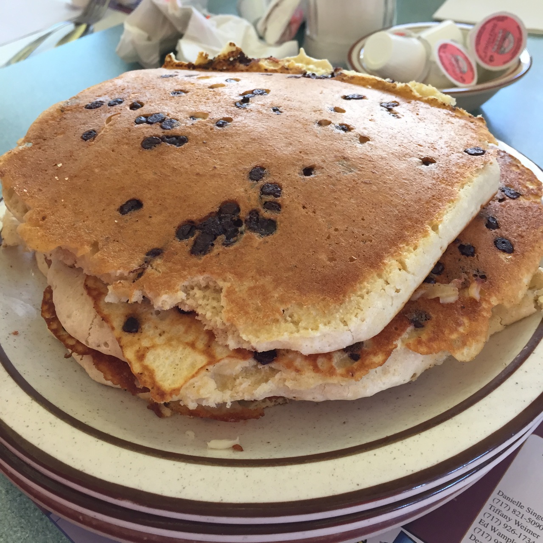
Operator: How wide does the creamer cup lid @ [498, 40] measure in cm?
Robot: Approx. 4 cm.
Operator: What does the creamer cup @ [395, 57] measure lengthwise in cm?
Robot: Approx. 4 cm.
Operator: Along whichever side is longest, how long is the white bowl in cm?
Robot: Approx. 11 cm.
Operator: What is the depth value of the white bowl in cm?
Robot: Approx. 43 cm.
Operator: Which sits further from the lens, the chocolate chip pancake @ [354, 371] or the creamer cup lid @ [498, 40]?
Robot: The creamer cup lid.
